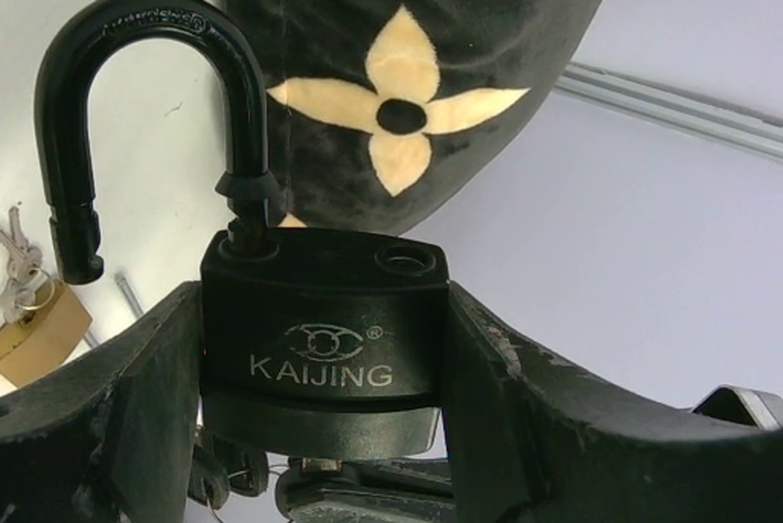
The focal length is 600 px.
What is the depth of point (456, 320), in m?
0.118
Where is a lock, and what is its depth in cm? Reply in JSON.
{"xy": [325, 327], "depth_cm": 12.5}
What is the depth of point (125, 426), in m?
0.084
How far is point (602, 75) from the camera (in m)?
0.770
